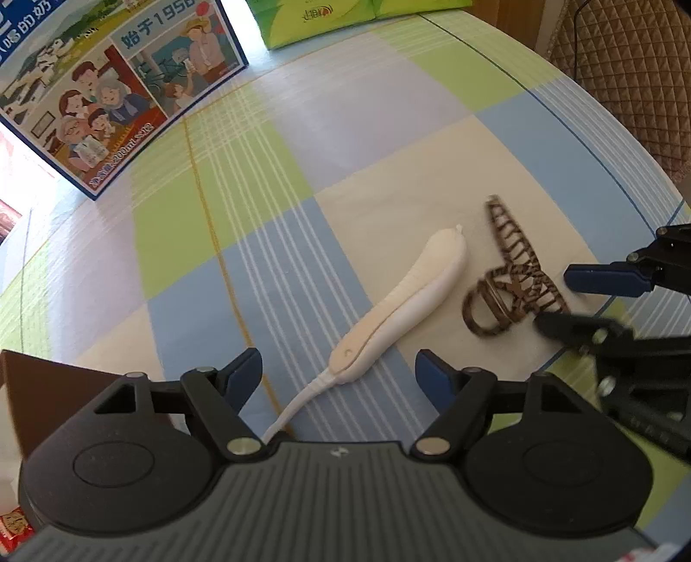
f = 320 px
Question: Need the closer of point (269, 196) and point (551, 316) to the camera.
a) point (269, 196)
b) point (551, 316)
Answer: b) point (551, 316)

Question: Tell me how far it is between point (158, 184) and point (323, 392).
a) 228 mm
b) 109 mm
Answer: a) 228 mm

Question: I want the one farther from the camera, point (323, 392) or point (131, 268).
a) point (323, 392)
b) point (131, 268)
Answer: b) point (131, 268)

Question: In this picture, how far from the camera is point (158, 184)?
a) 250 mm
b) 165 mm
Answer: a) 250 mm

Question: What's the distance to point (72, 172) from the camera position?
a) 223 mm
b) 329 mm
c) 485 mm
Answer: a) 223 mm

Question: What is the distance between the camera and point (144, 244)?
a) 462 mm
b) 934 mm
c) 113 mm
d) 229 mm
Answer: d) 229 mm

Question: What's the length of the vector from point (269, 196) to point (72, 172)?
a) 218 mm
b) 1038 mm
c) 475 mm
Answer: a) 218 mm

